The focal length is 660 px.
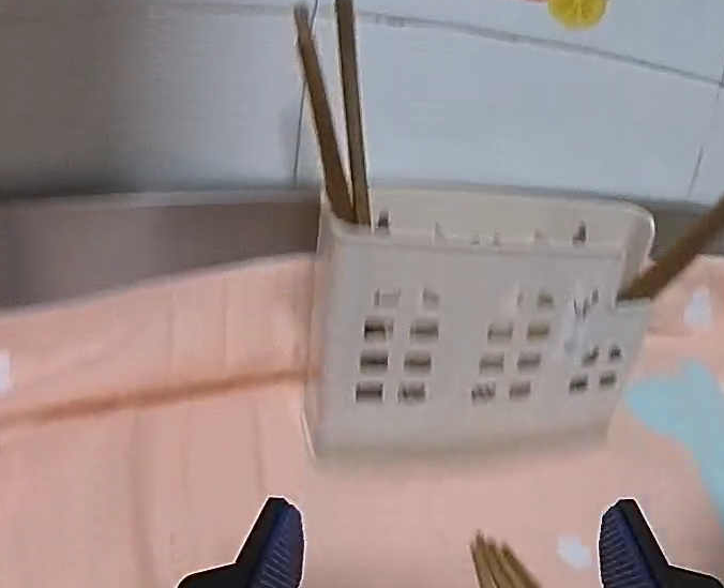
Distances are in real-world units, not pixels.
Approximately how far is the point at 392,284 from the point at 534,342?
3.42 inches

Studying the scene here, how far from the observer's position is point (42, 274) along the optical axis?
369mm

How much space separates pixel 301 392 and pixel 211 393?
0.056 metres

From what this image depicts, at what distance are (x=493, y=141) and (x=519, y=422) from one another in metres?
0.195

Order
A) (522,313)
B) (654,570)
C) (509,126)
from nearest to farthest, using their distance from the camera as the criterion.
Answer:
(654,570) → (522,313) → (509,126)

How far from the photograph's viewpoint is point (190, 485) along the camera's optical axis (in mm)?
328

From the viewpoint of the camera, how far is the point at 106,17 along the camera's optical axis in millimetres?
337

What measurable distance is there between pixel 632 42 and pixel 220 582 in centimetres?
45.8

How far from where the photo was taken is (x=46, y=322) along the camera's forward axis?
0.375 m

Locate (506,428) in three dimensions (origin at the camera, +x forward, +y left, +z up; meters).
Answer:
(0.360, -0.081, -0.076)

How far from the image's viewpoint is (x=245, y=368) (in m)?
0.393

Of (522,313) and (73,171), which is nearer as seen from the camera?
(522,313)

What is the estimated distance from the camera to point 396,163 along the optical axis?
0.431 metres

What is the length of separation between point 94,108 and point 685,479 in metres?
0.430

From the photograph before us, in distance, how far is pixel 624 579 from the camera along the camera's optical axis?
0.097m

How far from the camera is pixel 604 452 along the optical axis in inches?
15.31

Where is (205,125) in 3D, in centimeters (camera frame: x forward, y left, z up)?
(38.5, 9.7, 10.2)

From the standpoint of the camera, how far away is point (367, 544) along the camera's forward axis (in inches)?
12.14

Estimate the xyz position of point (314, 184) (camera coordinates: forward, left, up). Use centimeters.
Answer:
(42.3, 3.1, 7.0)

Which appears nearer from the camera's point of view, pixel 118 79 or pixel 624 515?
pixel 624 515

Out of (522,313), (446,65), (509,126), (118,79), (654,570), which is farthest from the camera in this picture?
(509,126)

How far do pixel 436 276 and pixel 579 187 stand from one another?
0.751ft

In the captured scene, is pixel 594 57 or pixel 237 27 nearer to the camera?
pixel 237 27
